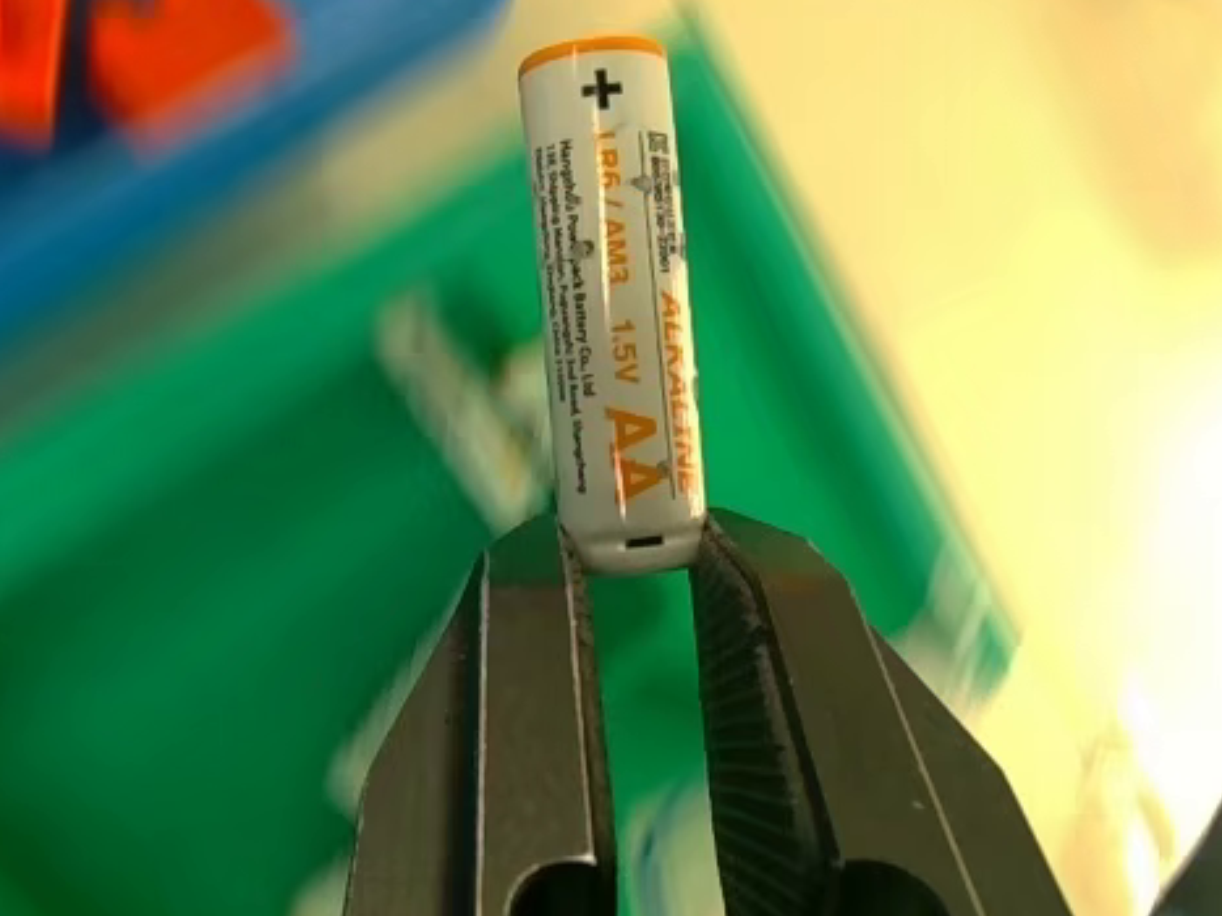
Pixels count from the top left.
How much is the width of the battery seen at [590, 92]?
1.3 centimeters
What's your best estimate of how long the battery seen at [590, 92] is?
1: 4.8 centimeters
2: 7.9 centimeters
3: 2.9 centimeters
4: 13.0 centimeters
1
Find the depth of the battery seen at [590, 92].
1: 9.2 centimeters
2: 4.2 centimeters
3: 19.8 centimeters
1
